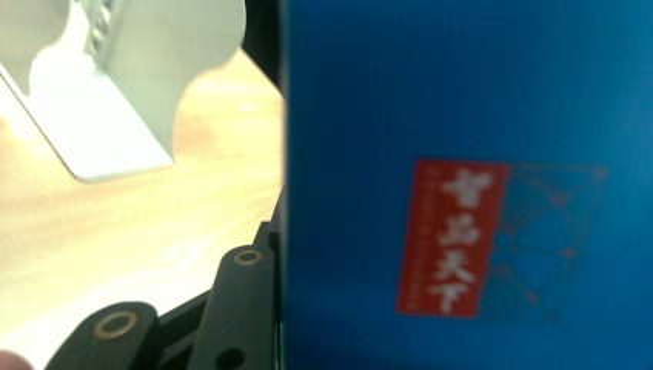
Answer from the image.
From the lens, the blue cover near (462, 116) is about 51 mm away.
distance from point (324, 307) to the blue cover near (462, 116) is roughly 41 mm
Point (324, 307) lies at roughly 63 mm from the camera.
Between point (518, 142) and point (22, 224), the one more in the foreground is point (518, 142).
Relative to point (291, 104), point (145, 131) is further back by 276 mm.
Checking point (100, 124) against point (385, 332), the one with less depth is point (385, 332).
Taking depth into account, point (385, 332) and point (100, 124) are 333 mm apart.
